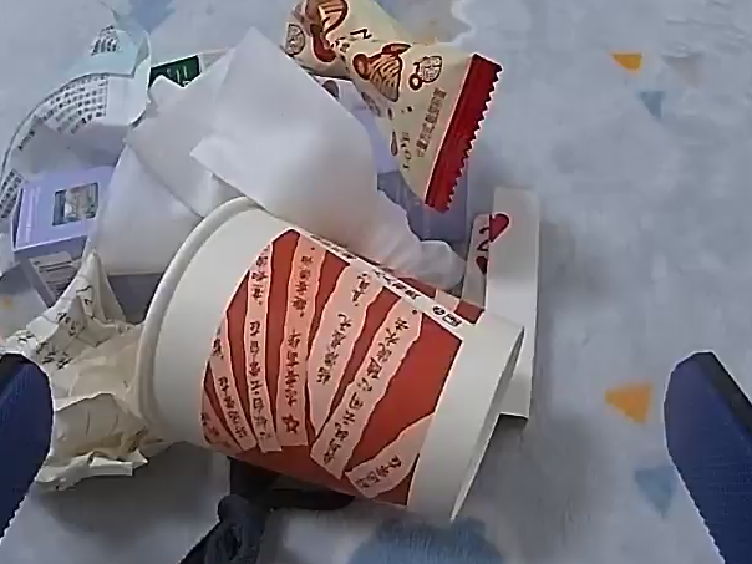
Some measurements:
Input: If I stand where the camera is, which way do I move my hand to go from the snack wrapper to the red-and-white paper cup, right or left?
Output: left
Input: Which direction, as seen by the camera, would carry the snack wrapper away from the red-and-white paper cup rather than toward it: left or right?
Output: right
